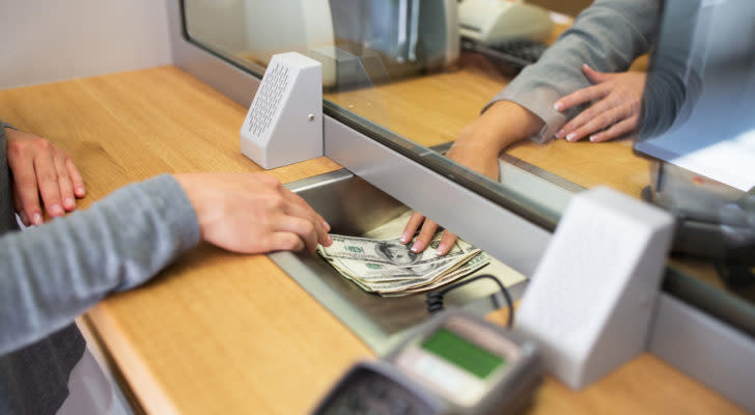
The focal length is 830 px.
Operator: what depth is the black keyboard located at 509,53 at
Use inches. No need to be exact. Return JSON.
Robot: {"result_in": 48}
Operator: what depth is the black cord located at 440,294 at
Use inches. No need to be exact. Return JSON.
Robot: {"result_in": 30}
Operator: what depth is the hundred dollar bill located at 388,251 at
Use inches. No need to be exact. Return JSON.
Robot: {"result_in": 34}
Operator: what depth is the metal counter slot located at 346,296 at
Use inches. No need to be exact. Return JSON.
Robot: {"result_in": 31}
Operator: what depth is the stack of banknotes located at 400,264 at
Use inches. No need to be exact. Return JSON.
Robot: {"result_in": 33}
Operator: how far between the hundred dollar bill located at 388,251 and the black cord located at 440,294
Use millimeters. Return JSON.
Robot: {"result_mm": 129}
